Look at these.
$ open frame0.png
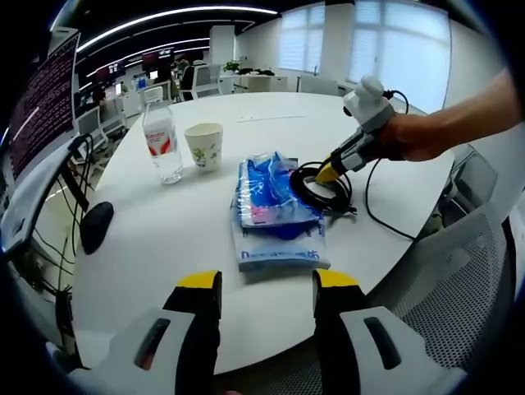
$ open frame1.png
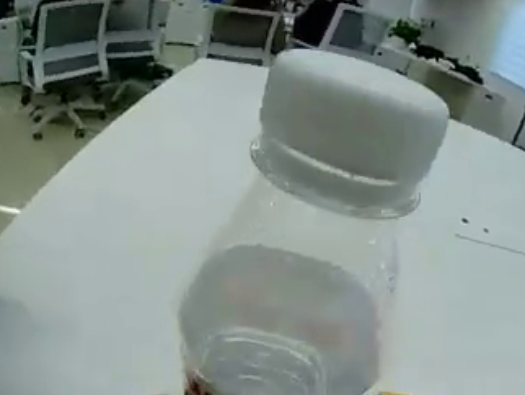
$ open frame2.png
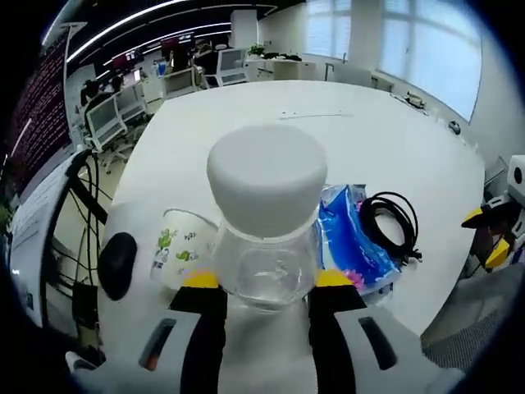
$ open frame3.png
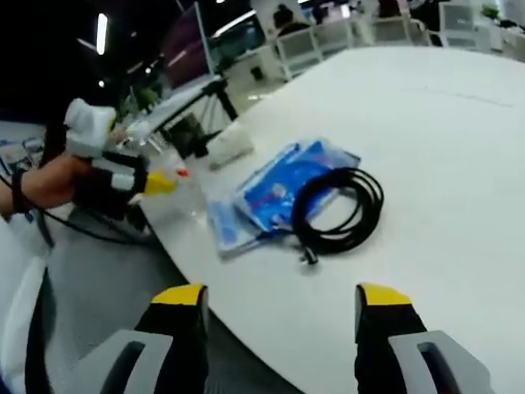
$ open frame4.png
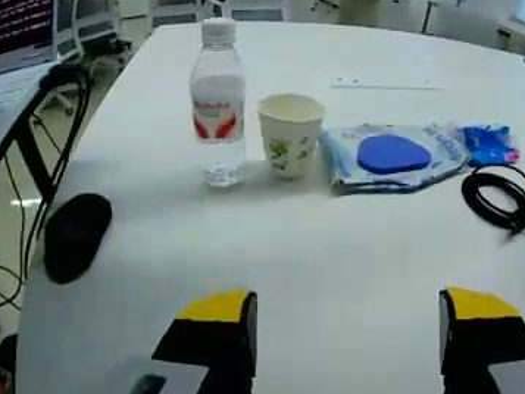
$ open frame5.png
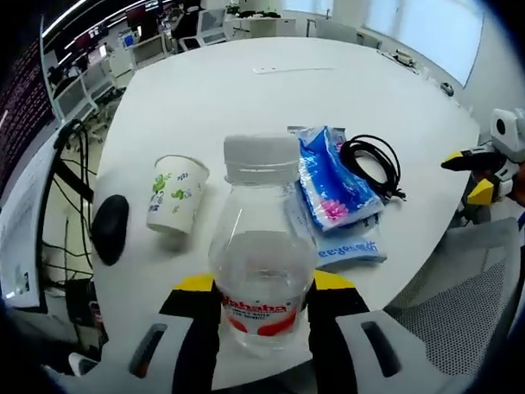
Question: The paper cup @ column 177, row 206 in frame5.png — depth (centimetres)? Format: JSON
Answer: {"answer_cm": 17.0}

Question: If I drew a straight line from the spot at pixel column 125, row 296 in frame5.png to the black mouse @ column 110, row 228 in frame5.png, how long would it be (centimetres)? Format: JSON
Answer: {"answer_cm": 9.3}

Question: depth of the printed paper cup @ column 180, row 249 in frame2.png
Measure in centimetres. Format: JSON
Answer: {"answer_cm": 14.5}

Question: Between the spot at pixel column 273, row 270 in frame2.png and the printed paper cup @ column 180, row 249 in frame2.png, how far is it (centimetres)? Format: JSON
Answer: {"answer_cm": 11.5}

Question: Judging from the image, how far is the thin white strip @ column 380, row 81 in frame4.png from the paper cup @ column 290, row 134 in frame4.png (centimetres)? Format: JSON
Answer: {"answer_cm": 40.7}

